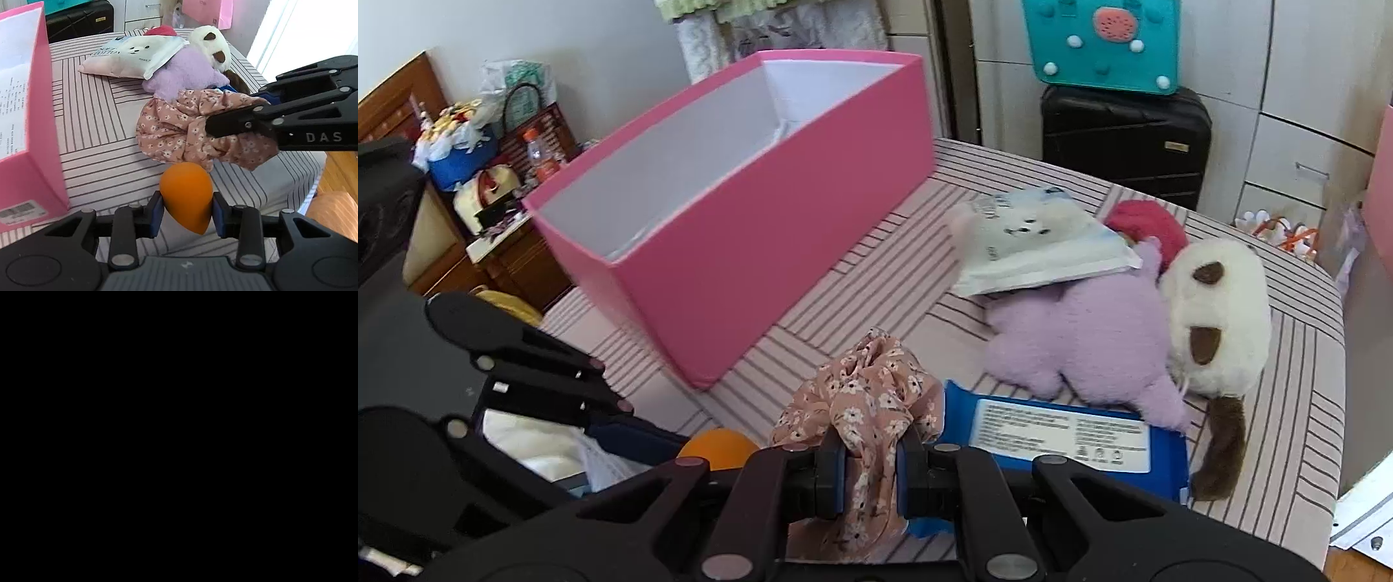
Does the striped bed at (97, 112) lie beyond 180mm of the camera? (Y/N) -> Y
Please tell me the depth of point (288, 147) as seen from the camera. Use mm. -> 117
Along the camera's optical axis, how much farther is point (172, 66) than the orange sponge at (188, 194)? Use mm. -> 146
The pink box at (38, 129): more than 60mm from the lens or not? (Y/N) -> Y
Out of point (260, 154) and point (164, 92), which is closer in? -> point (260, 154)
Please determine whether point (280, 117) is closer to the camera than point (122, 48). (Y/N) -> Y
